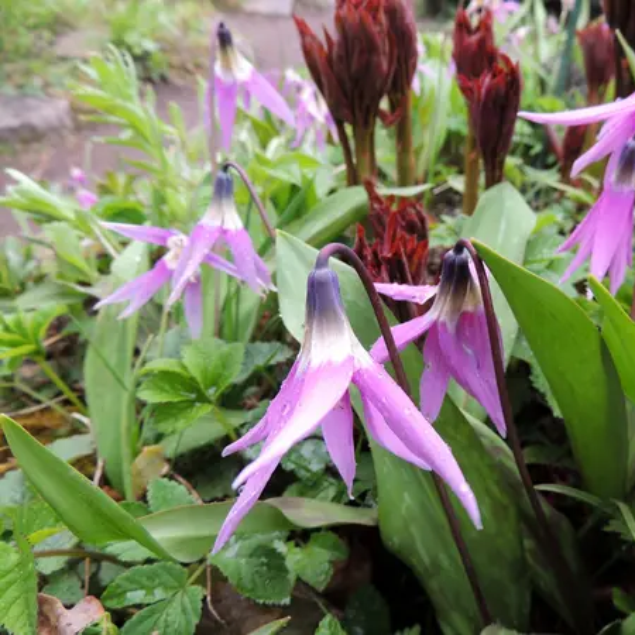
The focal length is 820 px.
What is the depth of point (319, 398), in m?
0.159
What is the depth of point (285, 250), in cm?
23.1
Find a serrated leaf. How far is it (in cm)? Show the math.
Pixel: (144, 584)
Endpoints: (100, 599), (185, 573)
Size in pixels = sqrt((185 - 100)**2 + (599 - 573)**2) = 89 px
Actual size ~ 2.3 cm
Depth = focal length * actual size / size in pixels = 820 * 2.3 / 89 = 21.2 cm
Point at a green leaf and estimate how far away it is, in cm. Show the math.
Pixel: (570, 373)
Endpoints: (480, 243), (624, 491)
Size in pixels = sqrt((624 - 480)**2 + (491 - 243)**2) = 287 px
Actual size ~ 7.4 cm
Depth = focal length * actual size / size in pixels = 820 * 7.4 / 287 = 21.1 cm
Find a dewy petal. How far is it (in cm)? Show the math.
Pixel: (415, 432)
Endpoints: (361, 364), (481, 525)
Size in pixels = sqrt((481 - 361)**2 + (525 - 364)**2) = 201 px
Actual size ~ 3.9 cm
Depth = focal length * actual size / size in pixels = 820 * 3.9 / 201 = 15.9 cm
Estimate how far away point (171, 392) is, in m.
0.245
